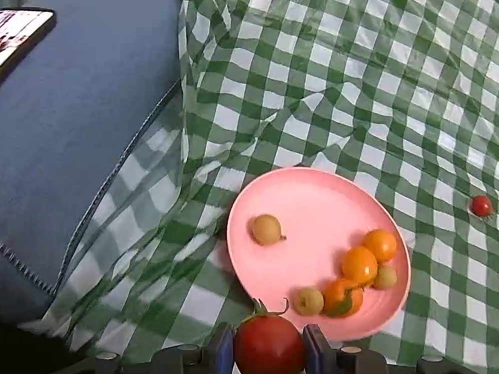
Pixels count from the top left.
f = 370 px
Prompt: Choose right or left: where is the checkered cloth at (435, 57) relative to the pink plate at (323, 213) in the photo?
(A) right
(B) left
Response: A

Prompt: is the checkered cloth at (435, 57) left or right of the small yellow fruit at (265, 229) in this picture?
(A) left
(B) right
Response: B

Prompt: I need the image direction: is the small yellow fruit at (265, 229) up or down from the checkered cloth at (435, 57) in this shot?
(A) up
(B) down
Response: B

